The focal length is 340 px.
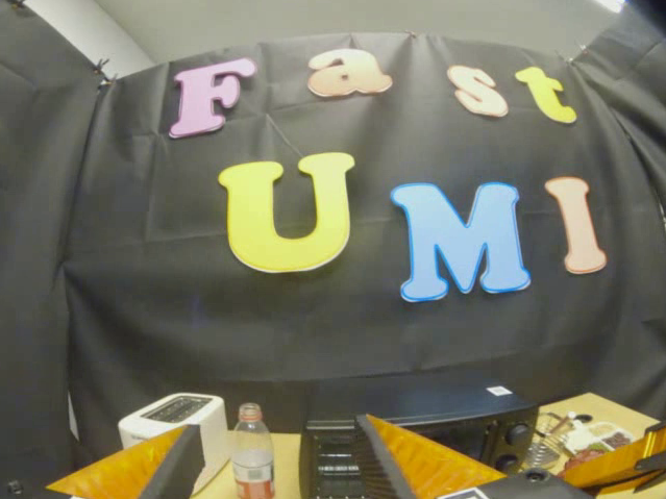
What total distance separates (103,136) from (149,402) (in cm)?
105.8

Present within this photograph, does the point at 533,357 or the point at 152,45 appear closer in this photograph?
the point at 533,357

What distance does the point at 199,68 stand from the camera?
43.06 inches

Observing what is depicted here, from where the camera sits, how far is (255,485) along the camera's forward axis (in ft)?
1.22

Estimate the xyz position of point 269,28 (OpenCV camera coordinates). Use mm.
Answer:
(-327, -1759, 1816)

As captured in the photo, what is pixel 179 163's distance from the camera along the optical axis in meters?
0.92

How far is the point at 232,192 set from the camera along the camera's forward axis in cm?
86.5

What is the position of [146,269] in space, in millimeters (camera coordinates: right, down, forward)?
(-494, 54, 787)

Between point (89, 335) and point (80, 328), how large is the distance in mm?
39

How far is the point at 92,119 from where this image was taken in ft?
3.21

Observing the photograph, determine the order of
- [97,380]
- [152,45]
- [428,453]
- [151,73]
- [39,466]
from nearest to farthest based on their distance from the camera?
[428,453] < [39,466] < [97,380] < [151,73] < [152,45]

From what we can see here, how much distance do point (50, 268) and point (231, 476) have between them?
2.559 feet

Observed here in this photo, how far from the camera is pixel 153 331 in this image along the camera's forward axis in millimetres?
754

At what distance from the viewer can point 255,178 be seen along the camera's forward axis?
879mm

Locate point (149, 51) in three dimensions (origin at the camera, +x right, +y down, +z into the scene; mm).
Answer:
(-1274, -1796, 1854)

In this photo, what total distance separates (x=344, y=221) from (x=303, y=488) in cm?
65.9

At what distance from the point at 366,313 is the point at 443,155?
54.4 centimetres

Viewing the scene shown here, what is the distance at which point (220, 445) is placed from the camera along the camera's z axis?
0.54 m

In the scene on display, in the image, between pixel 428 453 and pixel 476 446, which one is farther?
pixel 476 446

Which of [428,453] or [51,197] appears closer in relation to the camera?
[428,453]

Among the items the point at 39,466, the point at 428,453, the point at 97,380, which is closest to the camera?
the point at 428,453

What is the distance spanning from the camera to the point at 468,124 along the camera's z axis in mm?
926

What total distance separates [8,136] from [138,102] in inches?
22.02
